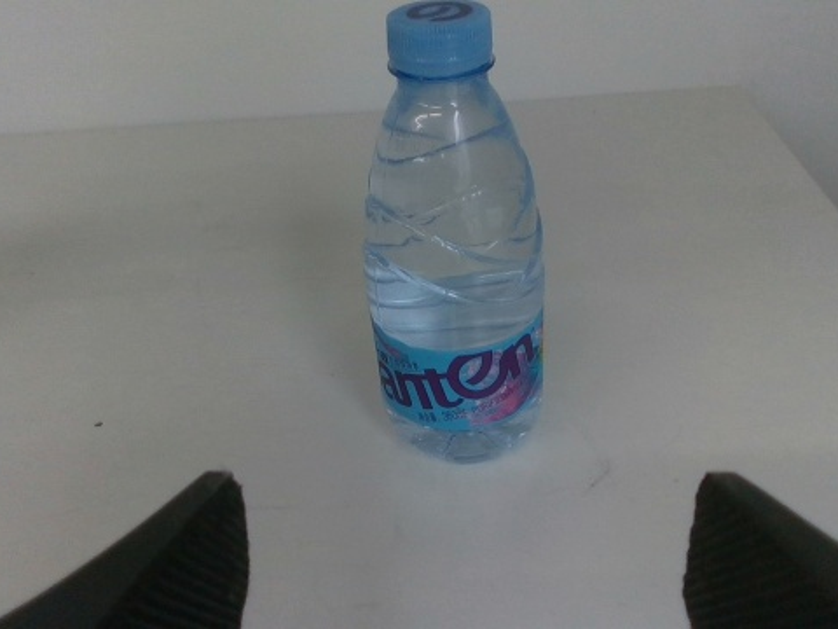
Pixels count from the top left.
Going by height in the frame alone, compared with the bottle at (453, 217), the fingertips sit lower.
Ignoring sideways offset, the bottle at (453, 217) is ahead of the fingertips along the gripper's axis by 0.149 m.
